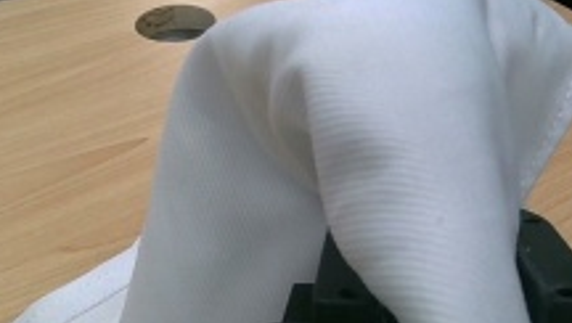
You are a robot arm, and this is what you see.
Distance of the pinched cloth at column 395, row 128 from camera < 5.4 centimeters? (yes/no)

no

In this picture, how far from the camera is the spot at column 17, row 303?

22.7 centimeters

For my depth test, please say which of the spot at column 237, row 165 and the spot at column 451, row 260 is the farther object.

the spot at column 237, row 165

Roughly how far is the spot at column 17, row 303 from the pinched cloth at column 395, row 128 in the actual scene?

19.6 centimeters

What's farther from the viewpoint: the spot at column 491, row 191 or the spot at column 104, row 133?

the spot at column 104, row 133

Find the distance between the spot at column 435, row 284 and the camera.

6.9 centimeters

